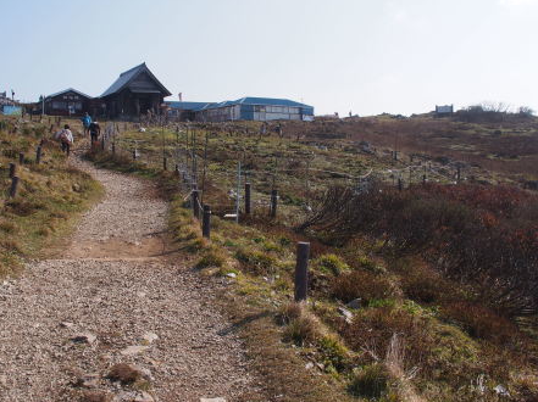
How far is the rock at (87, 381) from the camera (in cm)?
501.8
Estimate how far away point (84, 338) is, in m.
6.039
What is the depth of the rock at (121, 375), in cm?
510.5
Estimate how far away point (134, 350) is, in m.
5.812
